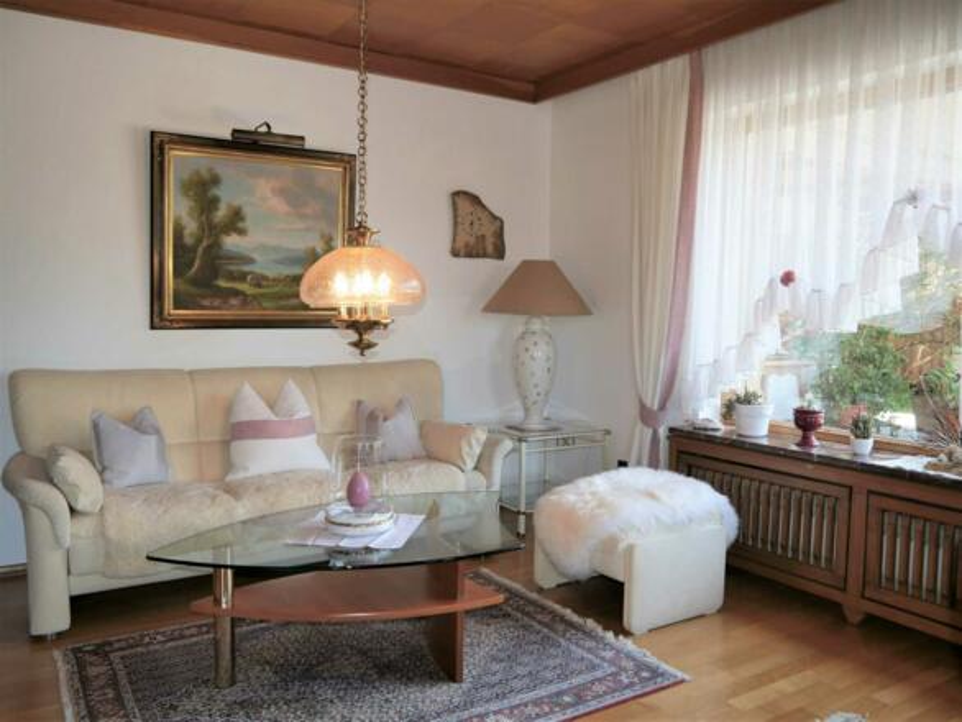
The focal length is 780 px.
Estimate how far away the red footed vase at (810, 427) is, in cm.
316.0
